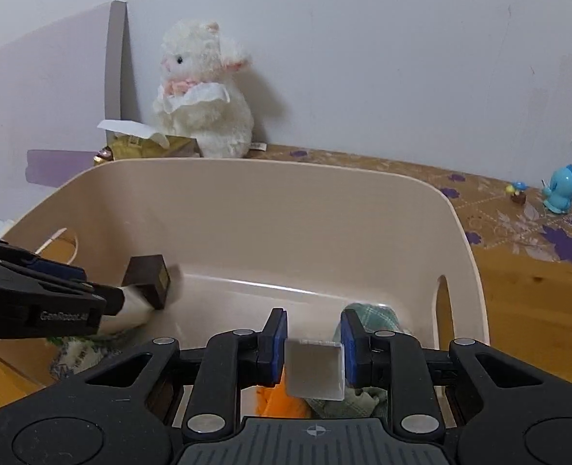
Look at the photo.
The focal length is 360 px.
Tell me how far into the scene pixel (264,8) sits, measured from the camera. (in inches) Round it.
19 in
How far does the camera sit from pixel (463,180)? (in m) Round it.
0.49 m
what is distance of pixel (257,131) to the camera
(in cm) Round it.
61 cm
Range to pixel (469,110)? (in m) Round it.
0.46 m
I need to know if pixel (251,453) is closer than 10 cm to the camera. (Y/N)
Y
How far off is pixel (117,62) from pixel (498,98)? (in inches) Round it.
26 in
